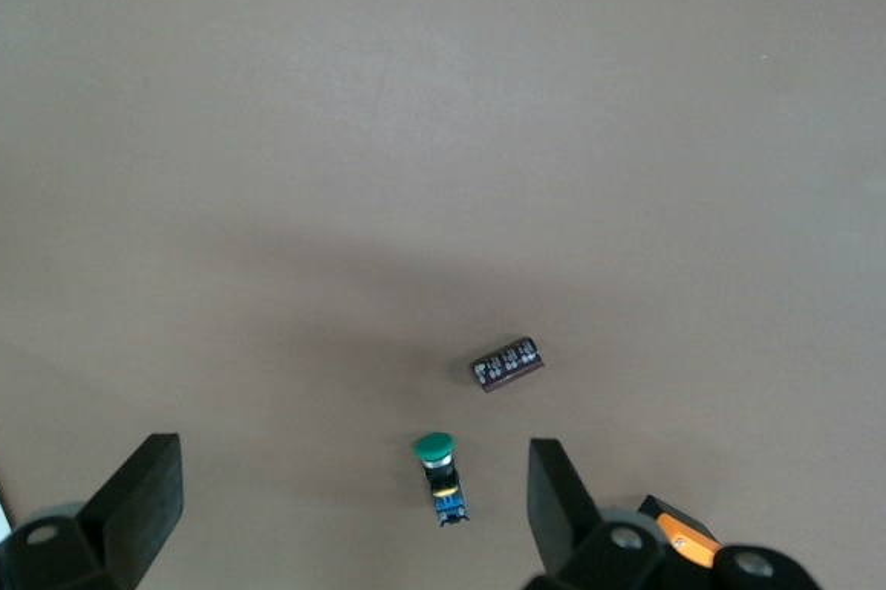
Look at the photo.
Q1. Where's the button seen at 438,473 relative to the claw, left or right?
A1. Right.

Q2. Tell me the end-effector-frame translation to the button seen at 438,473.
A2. Right 5.0 cm, down 20.3 cm and forward 36.4 cm.

